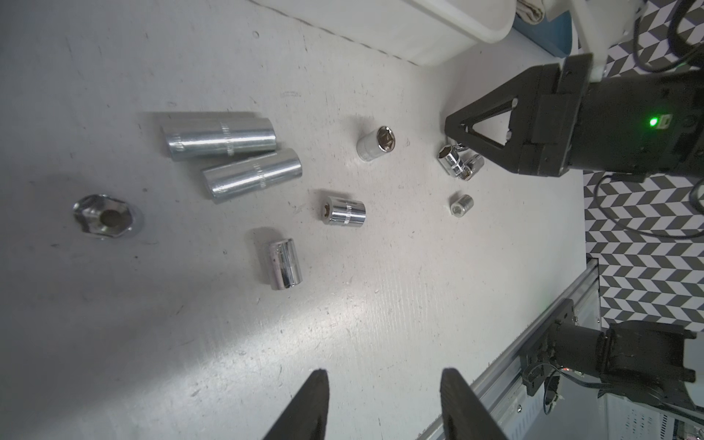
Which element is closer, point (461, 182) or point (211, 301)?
point (211, 301)

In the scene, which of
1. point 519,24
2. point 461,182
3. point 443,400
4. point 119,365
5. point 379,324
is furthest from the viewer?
point 519,24

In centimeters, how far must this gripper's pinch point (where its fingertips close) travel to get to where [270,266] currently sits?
7.6

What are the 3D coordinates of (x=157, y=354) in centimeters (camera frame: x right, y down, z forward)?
(-10.1, 5.6, 11.9)

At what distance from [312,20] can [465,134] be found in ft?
0.47

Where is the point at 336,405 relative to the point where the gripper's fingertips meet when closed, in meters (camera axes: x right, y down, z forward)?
(-0.022, 0.067, 0.082)

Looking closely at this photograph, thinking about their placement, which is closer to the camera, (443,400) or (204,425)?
(443,400)

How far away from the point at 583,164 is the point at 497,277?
0.552ft

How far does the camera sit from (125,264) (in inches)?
4.40

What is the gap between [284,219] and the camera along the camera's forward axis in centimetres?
15.4

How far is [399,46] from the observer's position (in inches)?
7.03

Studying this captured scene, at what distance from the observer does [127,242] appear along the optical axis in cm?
11.2

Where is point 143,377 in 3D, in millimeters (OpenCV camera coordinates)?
(-106, 65, 116)

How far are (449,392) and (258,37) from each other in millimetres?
189

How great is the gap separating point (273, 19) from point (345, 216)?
119 mm

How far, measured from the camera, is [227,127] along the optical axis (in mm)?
120

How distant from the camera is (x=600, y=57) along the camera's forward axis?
0.503ft

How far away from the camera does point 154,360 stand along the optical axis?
118 mm

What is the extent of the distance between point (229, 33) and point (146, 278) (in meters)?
0.13

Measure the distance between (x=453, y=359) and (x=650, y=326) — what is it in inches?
9.91

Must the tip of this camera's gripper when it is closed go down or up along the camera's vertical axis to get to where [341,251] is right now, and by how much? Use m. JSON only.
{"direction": "up", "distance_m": 0.036}

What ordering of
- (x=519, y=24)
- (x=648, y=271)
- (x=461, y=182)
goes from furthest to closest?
(x=648, y=271) → (x=519, y=24) → (x=461, y=182)

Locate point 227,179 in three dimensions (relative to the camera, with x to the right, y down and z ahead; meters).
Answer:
(-0.067, -0.023, 0.118)

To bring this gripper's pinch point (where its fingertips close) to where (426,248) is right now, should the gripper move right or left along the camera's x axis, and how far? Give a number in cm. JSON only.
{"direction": "right", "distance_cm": 5.7}

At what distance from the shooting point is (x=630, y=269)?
51.7cm

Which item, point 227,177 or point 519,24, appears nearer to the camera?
point 227,177

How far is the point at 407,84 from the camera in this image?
8.42 inches
